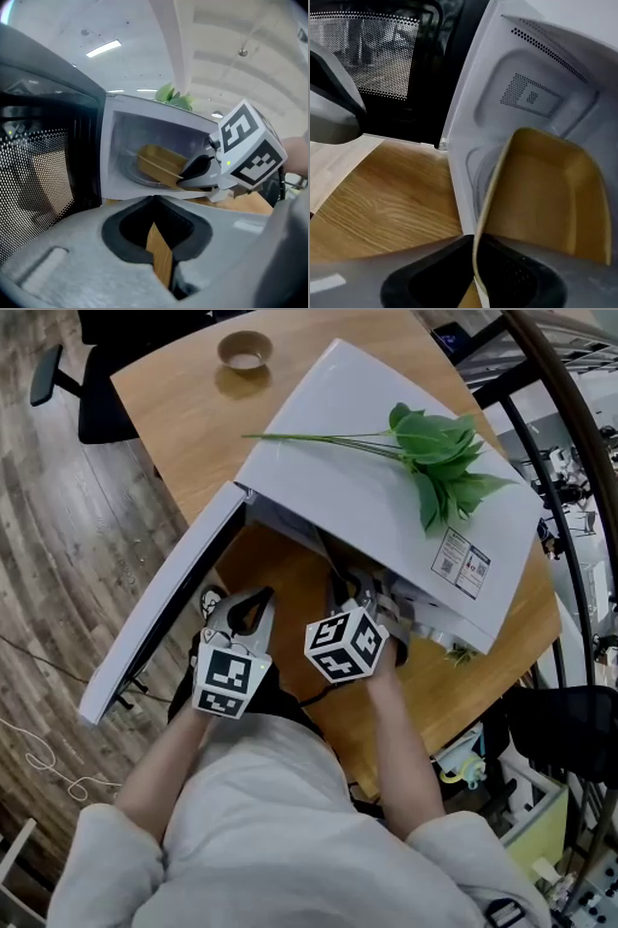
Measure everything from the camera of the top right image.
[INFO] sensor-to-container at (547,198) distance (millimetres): 144
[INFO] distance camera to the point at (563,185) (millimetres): 153
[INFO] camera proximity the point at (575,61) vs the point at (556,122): point at (575,61)
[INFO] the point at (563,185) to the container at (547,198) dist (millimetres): 32
